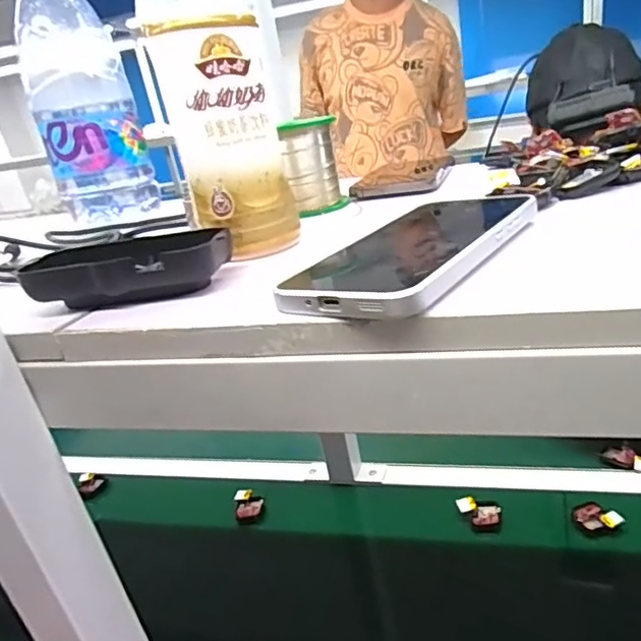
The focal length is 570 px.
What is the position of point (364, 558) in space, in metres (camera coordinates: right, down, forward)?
(0.071, 0.378, 0.884)

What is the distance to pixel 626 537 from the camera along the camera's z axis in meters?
0.599

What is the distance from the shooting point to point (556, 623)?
960mm

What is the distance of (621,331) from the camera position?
21.0 cm

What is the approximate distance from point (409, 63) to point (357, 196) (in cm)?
115.5

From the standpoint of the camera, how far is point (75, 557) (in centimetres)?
34.4

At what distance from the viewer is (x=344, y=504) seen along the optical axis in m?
0.802

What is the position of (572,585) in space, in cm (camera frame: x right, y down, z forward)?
(45.7, 48.2, 97.1)

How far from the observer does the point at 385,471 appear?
0.796 m

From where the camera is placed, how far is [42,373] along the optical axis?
325 millimetres

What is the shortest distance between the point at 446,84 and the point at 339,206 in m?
1.265

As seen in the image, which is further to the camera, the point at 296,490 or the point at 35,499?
the point at 296,490

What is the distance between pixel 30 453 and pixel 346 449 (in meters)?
0.525

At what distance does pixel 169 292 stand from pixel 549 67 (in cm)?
75.5

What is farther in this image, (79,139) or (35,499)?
(79,139)

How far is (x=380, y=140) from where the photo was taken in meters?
1.541

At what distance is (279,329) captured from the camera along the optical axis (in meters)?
0.260

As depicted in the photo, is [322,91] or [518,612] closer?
[518,612]

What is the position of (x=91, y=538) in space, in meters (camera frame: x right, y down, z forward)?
(-0.137, 0.133, 0.353)

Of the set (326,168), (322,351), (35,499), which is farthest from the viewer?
(326,168)

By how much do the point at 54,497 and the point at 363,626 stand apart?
0.766 metres

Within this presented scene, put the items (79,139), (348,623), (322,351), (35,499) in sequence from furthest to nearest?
(348,623) > (79,139) > (35,499) > (322,351)

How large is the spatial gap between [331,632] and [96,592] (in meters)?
0.672
